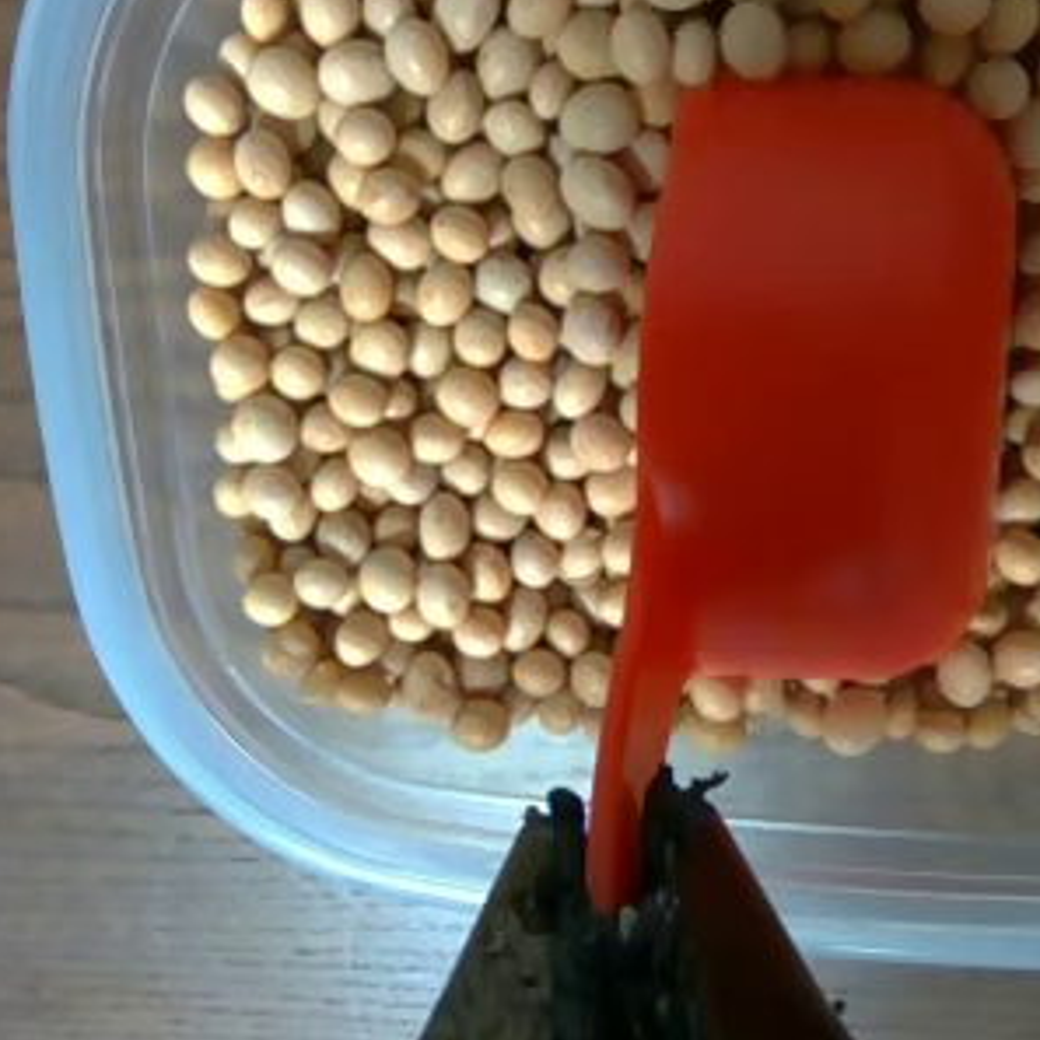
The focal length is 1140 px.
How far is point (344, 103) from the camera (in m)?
0.115
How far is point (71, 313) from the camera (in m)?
0.110
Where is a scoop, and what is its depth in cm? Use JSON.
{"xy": [831, 264], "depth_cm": 9.9}
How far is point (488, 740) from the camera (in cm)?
13.3
